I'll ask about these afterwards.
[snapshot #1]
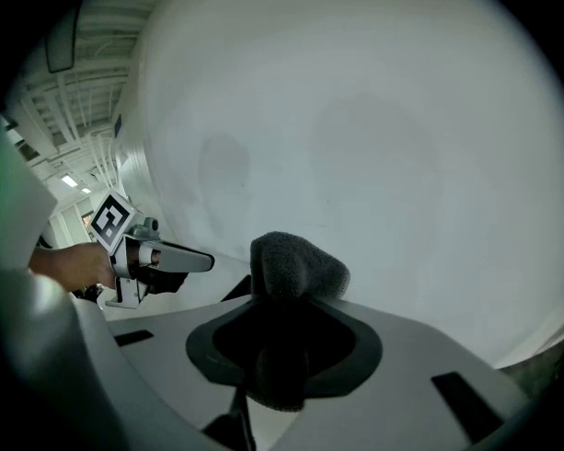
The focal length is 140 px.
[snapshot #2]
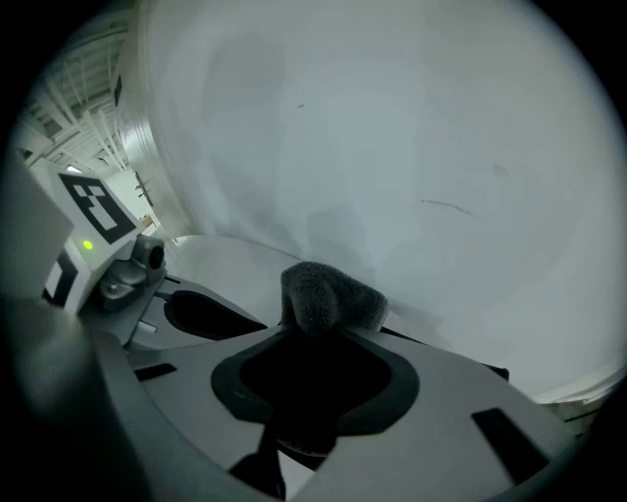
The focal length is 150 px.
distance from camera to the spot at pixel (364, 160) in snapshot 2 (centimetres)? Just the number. 13.9
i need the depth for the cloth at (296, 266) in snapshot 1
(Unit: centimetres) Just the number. 10.3
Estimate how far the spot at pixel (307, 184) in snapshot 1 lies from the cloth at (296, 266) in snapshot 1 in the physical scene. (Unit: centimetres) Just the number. 18.2
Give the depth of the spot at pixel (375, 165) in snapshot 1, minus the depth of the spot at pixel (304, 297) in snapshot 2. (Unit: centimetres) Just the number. 7.3
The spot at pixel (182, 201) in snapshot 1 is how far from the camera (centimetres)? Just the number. 51.0
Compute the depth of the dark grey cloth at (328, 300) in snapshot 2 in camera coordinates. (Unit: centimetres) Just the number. 10.3
